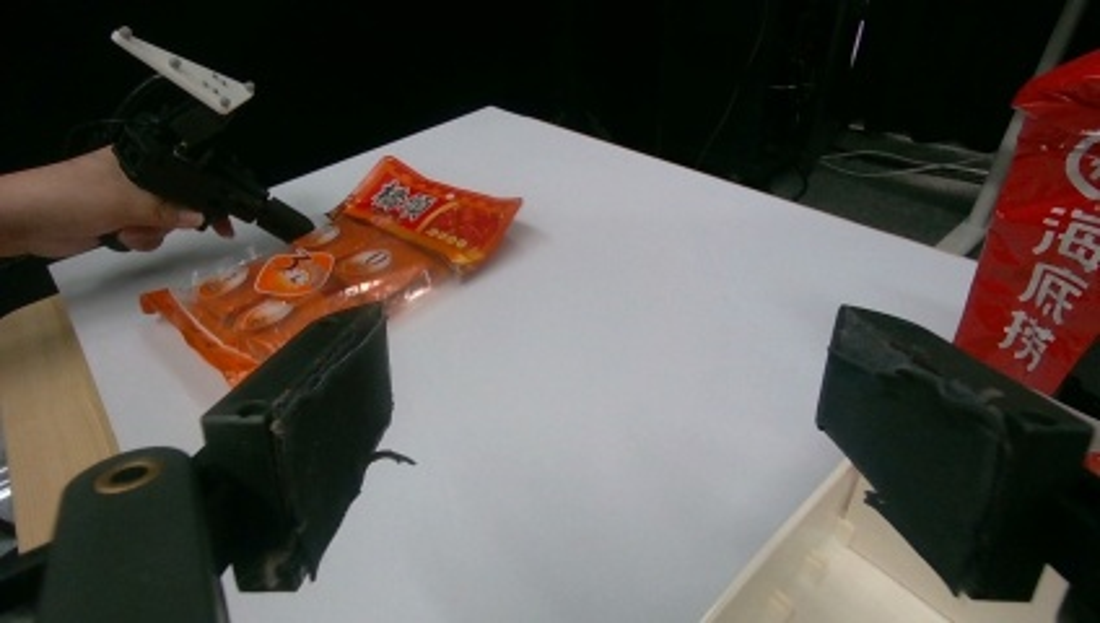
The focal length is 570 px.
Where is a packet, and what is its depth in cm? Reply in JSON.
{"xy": [413, 229], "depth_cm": 46.4}
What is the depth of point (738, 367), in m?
0.339
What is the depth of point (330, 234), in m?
0.476
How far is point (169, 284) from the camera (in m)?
0.458
